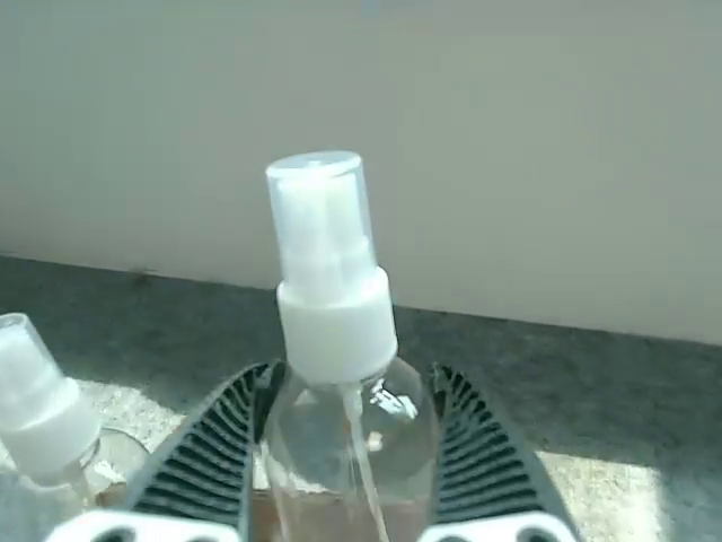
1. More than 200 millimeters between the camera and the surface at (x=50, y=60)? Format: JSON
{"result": true}
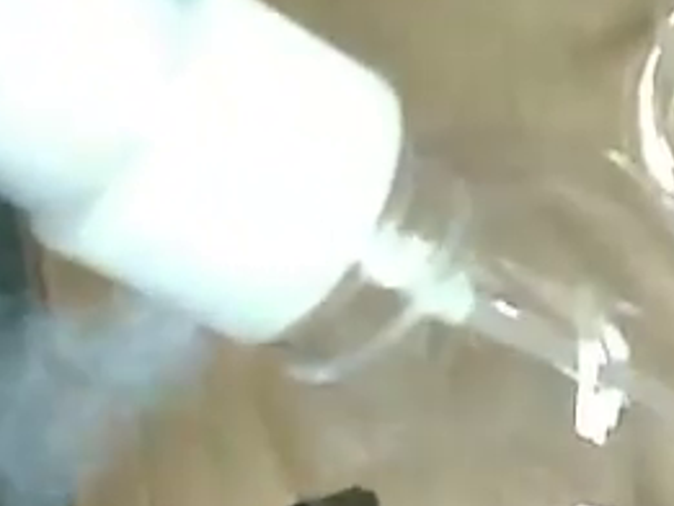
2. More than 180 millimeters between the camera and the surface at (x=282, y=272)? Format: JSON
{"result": false}
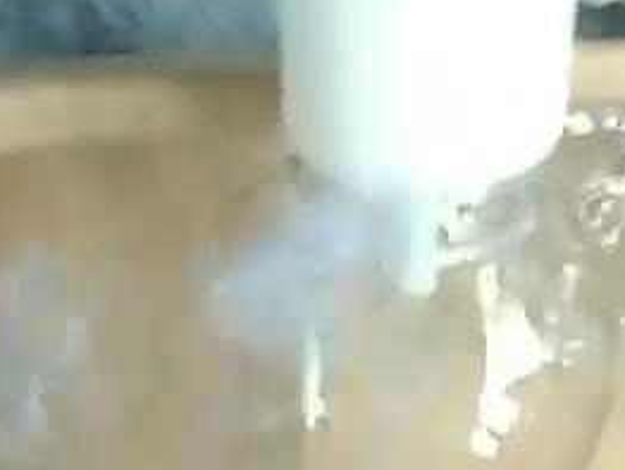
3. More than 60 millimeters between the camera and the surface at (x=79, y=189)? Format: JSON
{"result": true}
